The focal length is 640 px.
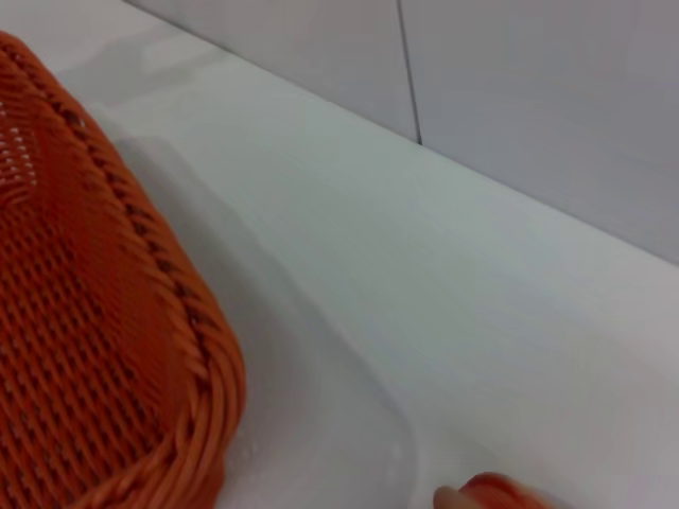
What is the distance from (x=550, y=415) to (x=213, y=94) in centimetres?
29.0

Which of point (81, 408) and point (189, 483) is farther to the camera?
point (81, 408)

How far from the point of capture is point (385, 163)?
33.9 centimetres

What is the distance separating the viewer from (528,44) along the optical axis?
0.242m

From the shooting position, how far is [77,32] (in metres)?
0.510

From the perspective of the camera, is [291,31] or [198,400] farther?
[291,31]

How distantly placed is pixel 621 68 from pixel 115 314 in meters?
0.220

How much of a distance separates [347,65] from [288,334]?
0.506ft

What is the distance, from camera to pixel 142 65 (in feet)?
1.496

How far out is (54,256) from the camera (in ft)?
1.050

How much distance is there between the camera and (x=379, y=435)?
0.241 metres

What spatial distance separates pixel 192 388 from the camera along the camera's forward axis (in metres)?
0.163

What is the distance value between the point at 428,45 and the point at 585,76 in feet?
0.255

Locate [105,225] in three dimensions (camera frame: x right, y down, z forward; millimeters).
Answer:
(-93, -12, 249)

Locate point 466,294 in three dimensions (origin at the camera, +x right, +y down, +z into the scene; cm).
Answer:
(5.1, 1.6, 27.4)

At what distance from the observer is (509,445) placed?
229 millimetres

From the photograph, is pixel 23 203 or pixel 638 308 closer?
pixel 638 308
